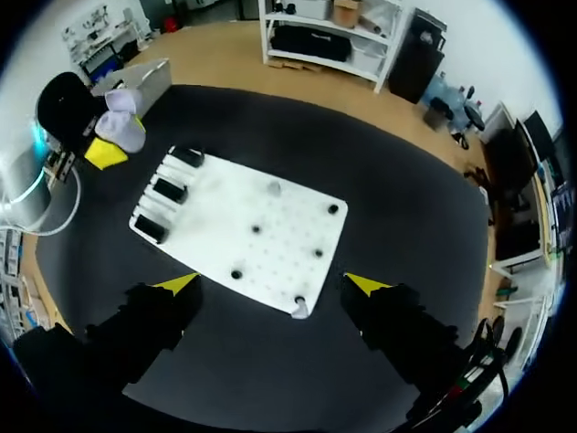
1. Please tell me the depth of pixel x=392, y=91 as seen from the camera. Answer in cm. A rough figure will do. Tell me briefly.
In this image, the depth of pixel x=392, y=91 is roughly 146 cm.
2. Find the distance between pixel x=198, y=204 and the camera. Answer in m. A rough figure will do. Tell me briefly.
The range from the camera to pixel x=198, y=204 is 0.25 m.
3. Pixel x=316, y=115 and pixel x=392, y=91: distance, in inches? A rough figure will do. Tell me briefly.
From pixel x=316, y=115 to pixel x=392, y=91 it is 74 in.
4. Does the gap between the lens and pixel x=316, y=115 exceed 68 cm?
No
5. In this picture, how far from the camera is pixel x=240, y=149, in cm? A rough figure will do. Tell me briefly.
The z-distance from the camera to pixel x=240, y=149 is 28 cm.
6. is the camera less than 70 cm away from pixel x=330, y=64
No
